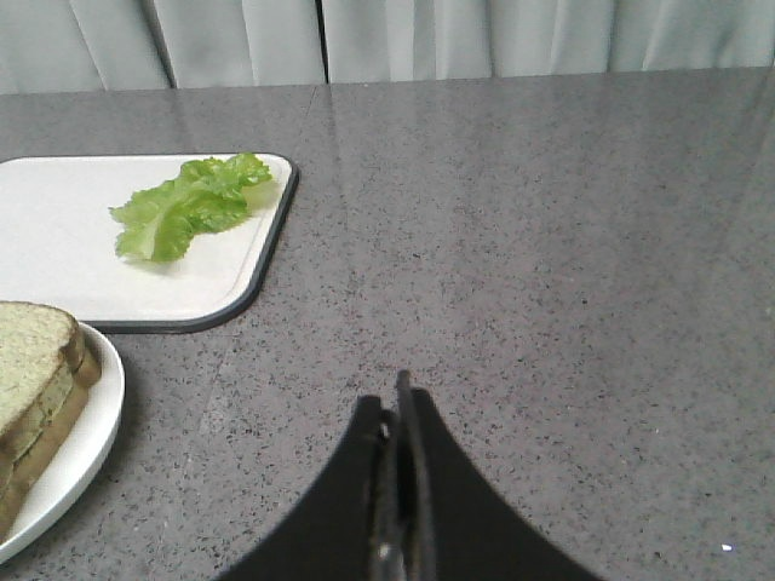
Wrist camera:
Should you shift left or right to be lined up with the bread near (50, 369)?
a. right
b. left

b

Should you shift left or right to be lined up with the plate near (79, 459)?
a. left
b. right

a

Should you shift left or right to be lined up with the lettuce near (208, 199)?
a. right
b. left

b

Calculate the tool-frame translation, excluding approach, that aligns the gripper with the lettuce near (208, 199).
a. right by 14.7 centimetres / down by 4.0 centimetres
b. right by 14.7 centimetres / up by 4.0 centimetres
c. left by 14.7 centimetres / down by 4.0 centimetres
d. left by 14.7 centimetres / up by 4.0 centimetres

c

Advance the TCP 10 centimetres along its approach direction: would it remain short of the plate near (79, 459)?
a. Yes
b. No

a

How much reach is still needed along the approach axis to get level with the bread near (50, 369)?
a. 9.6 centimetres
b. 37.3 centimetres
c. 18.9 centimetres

c

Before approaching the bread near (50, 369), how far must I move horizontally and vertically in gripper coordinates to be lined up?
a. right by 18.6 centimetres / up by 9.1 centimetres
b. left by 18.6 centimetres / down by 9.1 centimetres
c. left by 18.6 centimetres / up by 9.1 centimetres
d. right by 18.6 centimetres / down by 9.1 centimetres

b

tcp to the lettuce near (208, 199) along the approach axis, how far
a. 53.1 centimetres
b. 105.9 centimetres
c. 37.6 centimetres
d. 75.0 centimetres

c

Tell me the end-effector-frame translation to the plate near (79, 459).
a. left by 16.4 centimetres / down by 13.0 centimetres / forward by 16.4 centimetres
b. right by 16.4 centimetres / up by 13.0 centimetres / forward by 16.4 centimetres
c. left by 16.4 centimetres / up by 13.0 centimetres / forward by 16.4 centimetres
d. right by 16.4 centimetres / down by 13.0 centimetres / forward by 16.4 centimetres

a

